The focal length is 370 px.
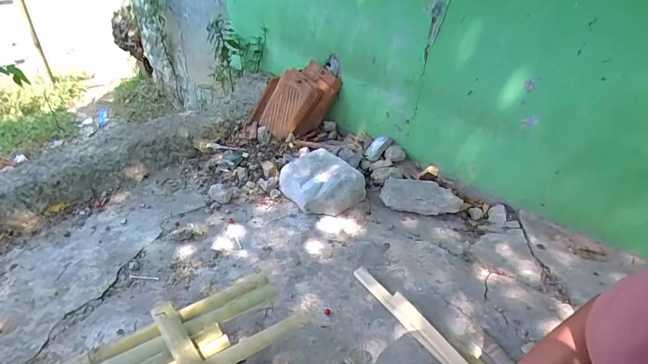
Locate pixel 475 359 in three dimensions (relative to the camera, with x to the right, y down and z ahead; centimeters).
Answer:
(29.8, 35.0, 72.6)

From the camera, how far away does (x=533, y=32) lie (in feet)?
2.935

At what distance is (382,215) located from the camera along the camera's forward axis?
114.2 centimetres

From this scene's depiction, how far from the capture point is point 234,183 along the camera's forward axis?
1312 millimetres

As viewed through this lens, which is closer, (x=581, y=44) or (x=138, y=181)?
(x=581, y=44)

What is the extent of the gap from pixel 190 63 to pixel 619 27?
2.529m

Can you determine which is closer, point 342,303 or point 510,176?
point 342,303

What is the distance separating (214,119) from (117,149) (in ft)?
1.345

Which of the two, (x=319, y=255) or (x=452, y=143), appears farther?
(x=452, y=143)

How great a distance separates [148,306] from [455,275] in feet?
2.454

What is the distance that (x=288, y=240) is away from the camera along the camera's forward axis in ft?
3.496

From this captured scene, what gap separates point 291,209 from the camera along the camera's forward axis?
1.189 metres

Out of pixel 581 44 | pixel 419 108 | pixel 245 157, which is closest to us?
pixel 581 44

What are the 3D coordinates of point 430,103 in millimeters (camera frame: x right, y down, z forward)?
(345, -255, 1197)

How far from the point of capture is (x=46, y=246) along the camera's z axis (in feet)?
3.387

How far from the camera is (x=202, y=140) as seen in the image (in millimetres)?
1518

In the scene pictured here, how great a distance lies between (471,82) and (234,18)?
147.7cm

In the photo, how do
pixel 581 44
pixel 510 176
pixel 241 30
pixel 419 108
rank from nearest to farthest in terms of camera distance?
pixel 581 44 < pixel 510 176 < pixel 419 108 < pixel 241 30

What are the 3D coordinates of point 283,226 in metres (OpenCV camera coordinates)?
(-0.122, 0.136, 1.117)

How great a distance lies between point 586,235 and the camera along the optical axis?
100.5 cm

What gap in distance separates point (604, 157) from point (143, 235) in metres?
1.261

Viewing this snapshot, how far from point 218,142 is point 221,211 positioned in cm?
44.0

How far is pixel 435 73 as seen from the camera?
3.685 feet
